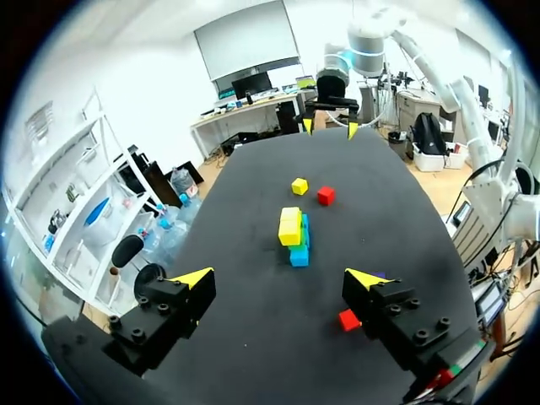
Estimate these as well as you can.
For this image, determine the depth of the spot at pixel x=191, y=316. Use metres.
0.068 m

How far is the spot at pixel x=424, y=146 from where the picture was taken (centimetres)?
127.9 cm

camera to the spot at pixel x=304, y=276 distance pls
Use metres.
0.309 m

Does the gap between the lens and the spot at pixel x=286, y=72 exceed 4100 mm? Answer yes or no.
no

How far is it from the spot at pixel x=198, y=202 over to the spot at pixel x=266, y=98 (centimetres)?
193.9 cm

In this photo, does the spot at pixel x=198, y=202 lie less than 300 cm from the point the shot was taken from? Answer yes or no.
yes

